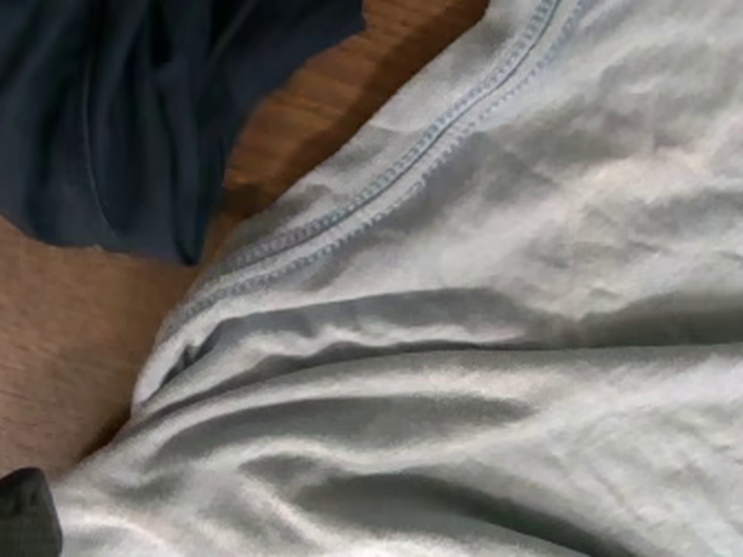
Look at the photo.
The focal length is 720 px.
From the fingertips, the distance to the dark garment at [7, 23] comes to 12.0 centimeters.
